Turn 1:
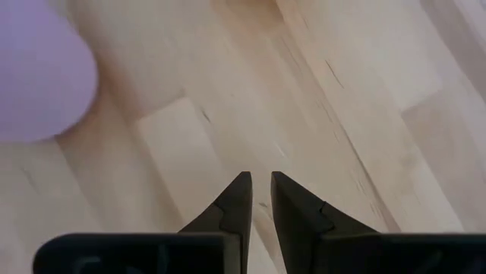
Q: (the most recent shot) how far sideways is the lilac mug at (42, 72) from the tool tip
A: left by 142 millimetres
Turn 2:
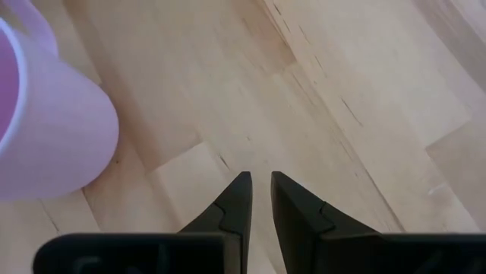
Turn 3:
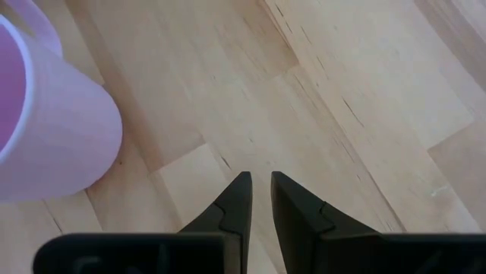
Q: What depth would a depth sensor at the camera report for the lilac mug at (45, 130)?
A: around 102 millimetres
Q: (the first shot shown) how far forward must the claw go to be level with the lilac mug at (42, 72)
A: around 71 millimetres
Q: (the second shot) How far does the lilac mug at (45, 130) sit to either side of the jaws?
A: left by 93 millimetres
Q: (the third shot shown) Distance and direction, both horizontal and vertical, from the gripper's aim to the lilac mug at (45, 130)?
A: left by 92 millimetres and up by 23 millimetres
